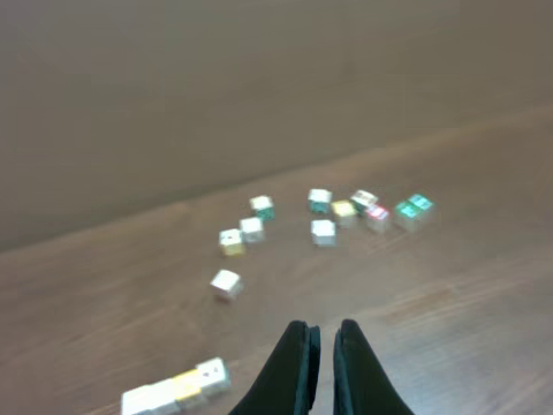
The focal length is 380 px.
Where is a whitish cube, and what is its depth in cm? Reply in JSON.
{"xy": [226, 283], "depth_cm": 55.8}
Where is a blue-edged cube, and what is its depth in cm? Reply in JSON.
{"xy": [320, 196], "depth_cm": 68.1}
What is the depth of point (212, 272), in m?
0.612
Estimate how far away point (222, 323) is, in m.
0.541
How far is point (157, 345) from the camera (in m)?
0.524
